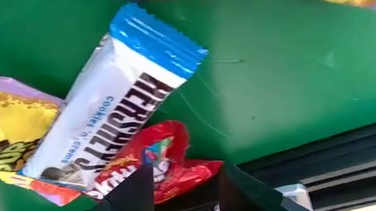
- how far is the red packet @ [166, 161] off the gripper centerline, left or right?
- Left 0.3 inches
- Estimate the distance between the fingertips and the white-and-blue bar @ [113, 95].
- Roughly 1.7 inches
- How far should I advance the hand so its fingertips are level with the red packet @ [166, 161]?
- Roughly 0.7 inches
